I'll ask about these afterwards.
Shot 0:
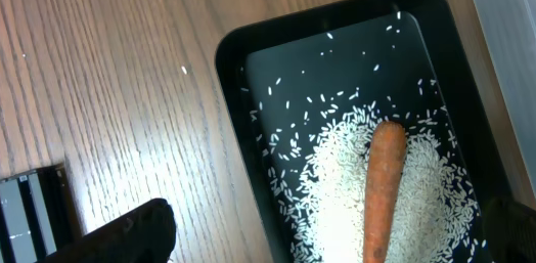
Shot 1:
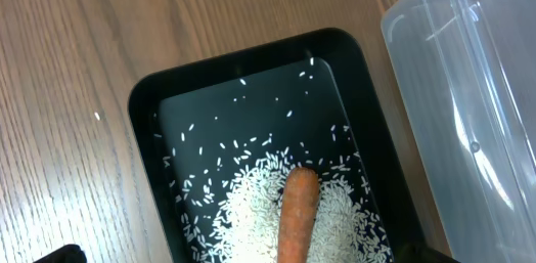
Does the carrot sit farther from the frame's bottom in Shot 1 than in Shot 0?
no
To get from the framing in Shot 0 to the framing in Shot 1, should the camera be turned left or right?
right
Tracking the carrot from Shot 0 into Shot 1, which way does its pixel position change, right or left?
left
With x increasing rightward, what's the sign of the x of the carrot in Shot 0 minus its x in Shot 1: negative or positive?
positive
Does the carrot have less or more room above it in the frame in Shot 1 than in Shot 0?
more
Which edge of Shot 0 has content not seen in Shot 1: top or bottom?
bottom
